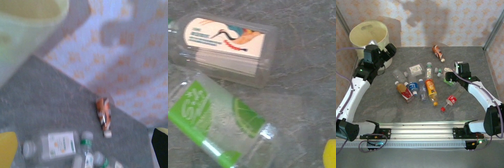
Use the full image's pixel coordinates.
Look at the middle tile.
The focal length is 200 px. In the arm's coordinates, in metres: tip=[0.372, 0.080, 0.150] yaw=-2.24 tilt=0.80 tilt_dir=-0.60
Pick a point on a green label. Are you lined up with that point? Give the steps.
Green label: at (216, 124)
Where the gripper would land if lowered vertically: (230, 147)
Offset right in the picture ~ -0.011 m
Offset up in the picture ~ 0.018 m
Picture right, in the arm's axes = (cos(yaw), sin(yaw)) = (cos(-2.24), sin(-2.24)) = (-0.620, -0.784)
Picture up, in the arm's axes = (-sin(yaw), cos(yaw)) = (0.784, -0.620)
Move = offset right * picture right + offset up * picture up = -0.011 * (-0.620, -0.784) + 0.018 * (0.784, -0.620) = (0.021, -0.003) m
New position = tip + move = (0.372, 0.080) + (0.021, -0.003) = (0.393, 0.077) m
Length of the move = sqrt(0.021**2 + (-0.003)**2) = 0.021 m
Lined up (within 0.02 m)? 0.021 >= 0.02, so no
